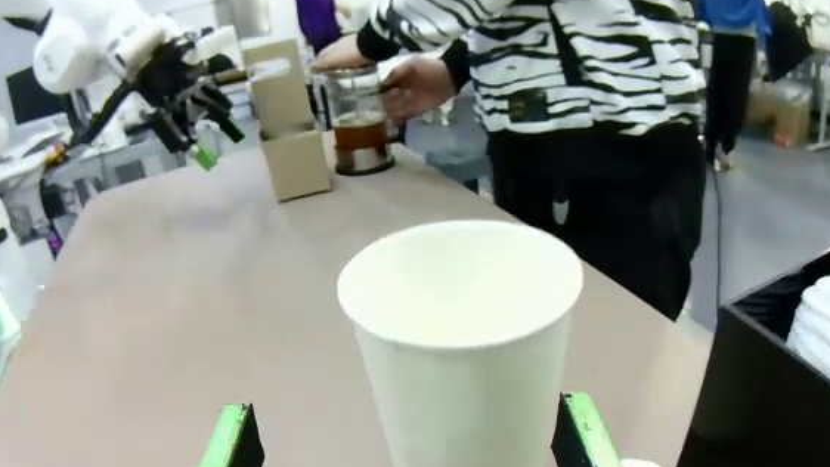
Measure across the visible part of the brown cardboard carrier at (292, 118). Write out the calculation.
Actual size ≈ 8.2 cm
Edge pixels: (261, 126), (311, 114)
Size in pixels = √((311 − 261)² + (126 − 114)²) = 51 px
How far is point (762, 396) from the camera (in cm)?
16.6
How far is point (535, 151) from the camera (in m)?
0.642
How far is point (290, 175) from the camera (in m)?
0.758
